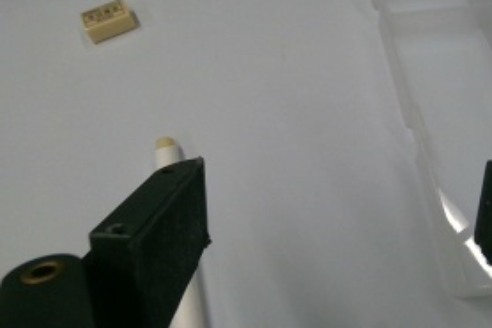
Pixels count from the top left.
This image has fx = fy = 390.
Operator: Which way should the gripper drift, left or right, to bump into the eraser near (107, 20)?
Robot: left
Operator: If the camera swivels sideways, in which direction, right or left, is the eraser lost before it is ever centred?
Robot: right
